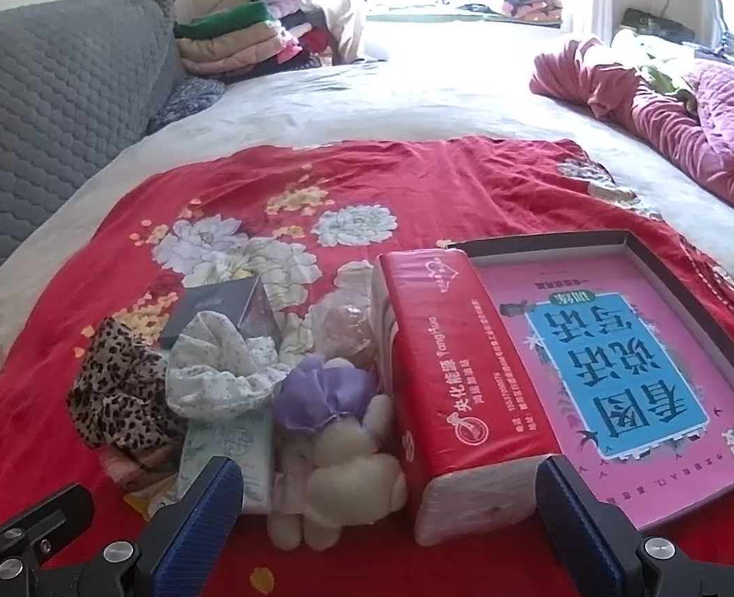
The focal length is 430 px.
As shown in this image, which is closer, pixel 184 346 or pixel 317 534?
pixel 317 534

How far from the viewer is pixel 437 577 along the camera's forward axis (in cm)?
20.8

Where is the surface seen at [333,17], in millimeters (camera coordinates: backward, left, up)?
(-2228, 228, 1738)

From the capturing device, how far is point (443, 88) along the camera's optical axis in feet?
3.856

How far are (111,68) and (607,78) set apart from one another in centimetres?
144.1

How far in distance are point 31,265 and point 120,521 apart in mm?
568

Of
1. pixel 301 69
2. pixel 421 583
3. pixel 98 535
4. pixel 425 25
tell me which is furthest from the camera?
pixel 425 25

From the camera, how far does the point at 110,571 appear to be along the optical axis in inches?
2.47

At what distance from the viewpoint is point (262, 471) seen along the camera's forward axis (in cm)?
23.2

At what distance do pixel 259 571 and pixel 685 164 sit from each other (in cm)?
94.5

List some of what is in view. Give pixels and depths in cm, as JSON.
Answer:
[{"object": "glossy plastic-wrapped tissue pack", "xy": [457, 384], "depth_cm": 21.3}, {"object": "pink tray", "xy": [685, 356], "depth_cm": 30.5}]

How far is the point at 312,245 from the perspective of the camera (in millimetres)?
500

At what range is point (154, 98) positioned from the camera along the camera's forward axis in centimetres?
132.9

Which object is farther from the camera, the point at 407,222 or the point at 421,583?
the point at 407,222

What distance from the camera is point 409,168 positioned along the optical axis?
2.158 ft

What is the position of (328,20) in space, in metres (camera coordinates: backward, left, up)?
(-2.243, 0.262, 1.728)

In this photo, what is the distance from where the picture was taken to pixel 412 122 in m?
0.884

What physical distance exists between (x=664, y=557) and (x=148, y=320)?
466 millimetres
